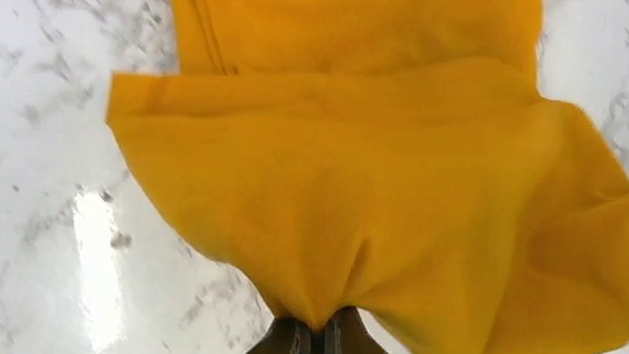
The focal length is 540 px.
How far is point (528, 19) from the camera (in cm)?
31.0
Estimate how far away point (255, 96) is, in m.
0.260
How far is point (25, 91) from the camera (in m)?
0.273
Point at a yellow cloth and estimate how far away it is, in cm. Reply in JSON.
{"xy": [367, 43], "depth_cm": 29.1}
